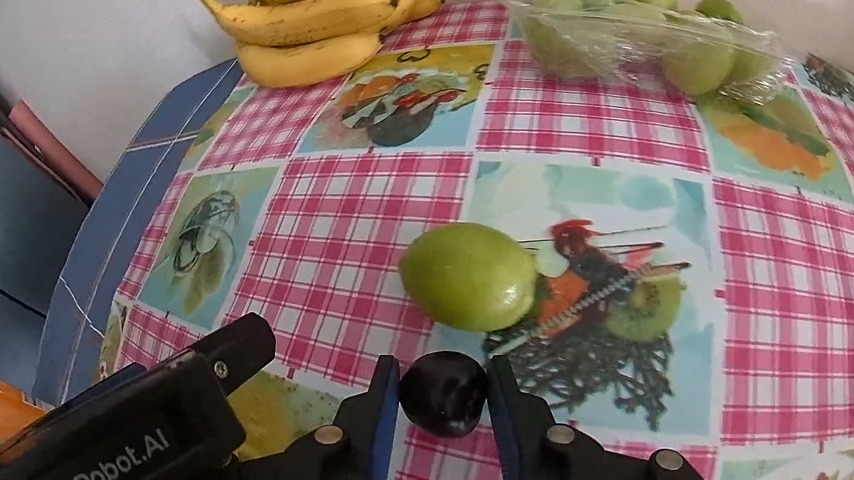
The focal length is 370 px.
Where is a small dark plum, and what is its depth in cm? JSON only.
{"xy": [444, 392], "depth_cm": 10.9}
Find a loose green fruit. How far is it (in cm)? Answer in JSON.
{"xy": [468, 276], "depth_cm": 12.0}
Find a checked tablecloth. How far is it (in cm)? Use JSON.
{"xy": [590, 125], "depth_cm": 16.9}
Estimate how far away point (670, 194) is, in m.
0.143
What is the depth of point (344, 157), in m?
0.206
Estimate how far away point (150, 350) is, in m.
0.192
